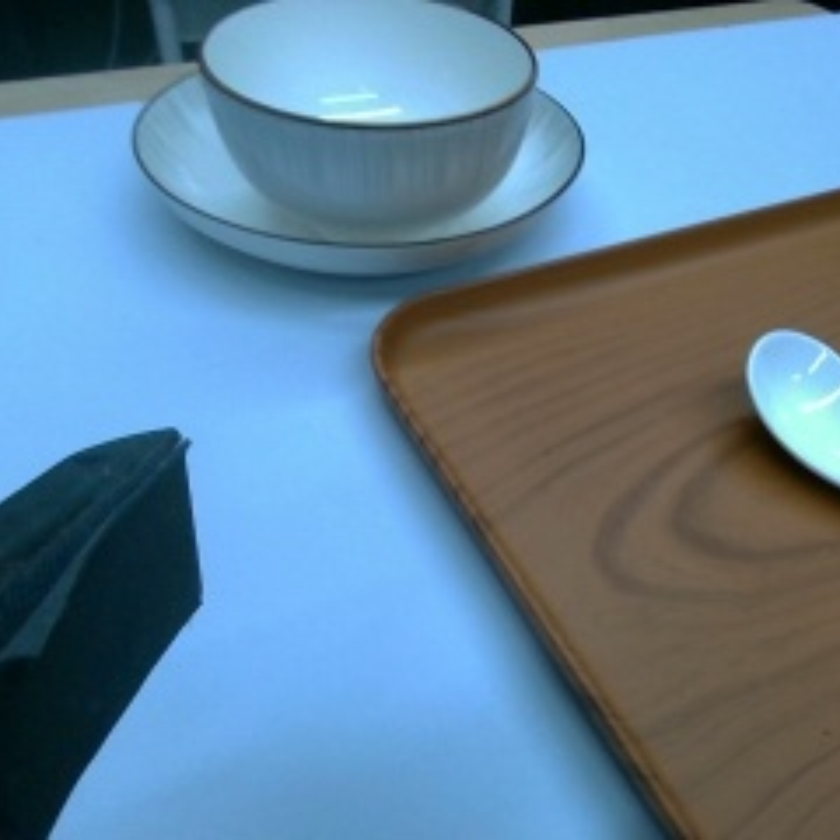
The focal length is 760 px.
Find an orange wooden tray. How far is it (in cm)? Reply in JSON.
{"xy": [806, 715], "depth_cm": 18.0}
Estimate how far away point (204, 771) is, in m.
0.164
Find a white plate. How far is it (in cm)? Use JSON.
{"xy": [411, 253], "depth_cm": 25.9}
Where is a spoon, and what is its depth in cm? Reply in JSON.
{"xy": [827, 421], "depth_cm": 24.1}
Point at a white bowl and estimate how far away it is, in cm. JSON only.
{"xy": [369, 92], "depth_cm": 30.8}
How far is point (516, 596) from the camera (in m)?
0.188
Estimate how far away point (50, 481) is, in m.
0.075
